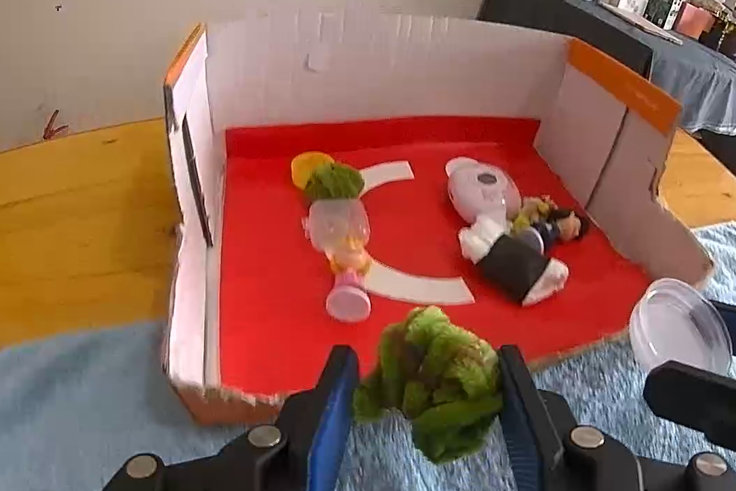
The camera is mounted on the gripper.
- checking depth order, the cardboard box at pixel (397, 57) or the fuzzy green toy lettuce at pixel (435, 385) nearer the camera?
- The fuzzy green toy lettuce.
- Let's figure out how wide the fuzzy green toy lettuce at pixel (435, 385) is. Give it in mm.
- 35 millimetres.
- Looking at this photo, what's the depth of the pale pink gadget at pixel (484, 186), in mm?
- 275 millimetres.
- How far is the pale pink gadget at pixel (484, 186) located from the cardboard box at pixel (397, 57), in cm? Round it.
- 11 centimetres.
